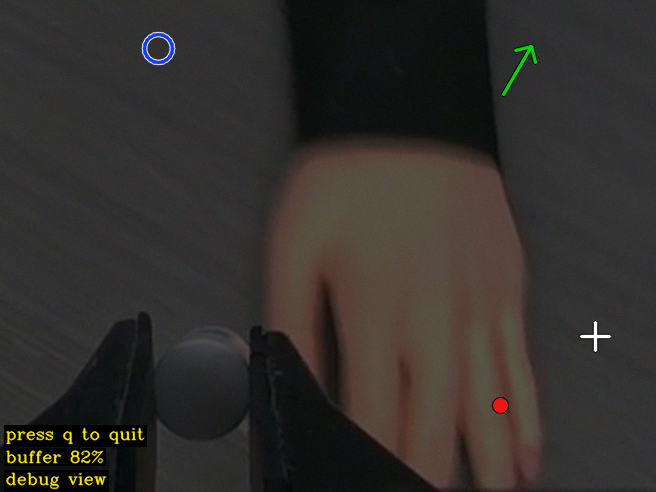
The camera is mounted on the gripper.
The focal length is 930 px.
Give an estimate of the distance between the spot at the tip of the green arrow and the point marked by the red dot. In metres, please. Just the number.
0.143
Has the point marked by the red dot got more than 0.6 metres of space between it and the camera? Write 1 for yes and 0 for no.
0
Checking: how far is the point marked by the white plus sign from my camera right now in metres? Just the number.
0.346
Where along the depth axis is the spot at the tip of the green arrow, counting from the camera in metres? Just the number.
0.370
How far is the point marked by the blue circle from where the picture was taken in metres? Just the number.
0.354
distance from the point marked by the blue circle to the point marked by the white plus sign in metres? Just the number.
0.194
